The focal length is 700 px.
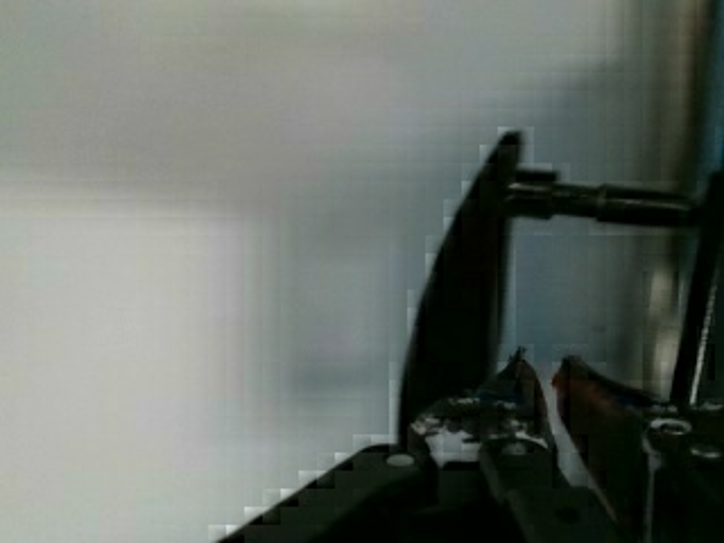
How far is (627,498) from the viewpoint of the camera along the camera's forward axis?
0.420 feet

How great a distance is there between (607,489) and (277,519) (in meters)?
0.076

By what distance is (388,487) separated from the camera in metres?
0.100

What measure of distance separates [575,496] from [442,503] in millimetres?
25

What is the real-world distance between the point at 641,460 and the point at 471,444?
32 mm

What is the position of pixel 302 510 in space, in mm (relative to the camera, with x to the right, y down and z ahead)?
(-8, 32, 94)

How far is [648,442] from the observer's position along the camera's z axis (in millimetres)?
120

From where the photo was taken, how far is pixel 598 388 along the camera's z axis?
150mm

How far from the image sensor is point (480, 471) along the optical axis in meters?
0.106

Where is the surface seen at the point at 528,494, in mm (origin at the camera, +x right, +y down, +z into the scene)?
(21, 28, 88)

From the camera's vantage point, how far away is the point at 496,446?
0.368 ft

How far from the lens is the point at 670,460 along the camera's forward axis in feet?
0.368

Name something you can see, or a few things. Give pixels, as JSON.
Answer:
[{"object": "handle", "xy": [621, 204]}]

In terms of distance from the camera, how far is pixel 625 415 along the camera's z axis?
0.131m
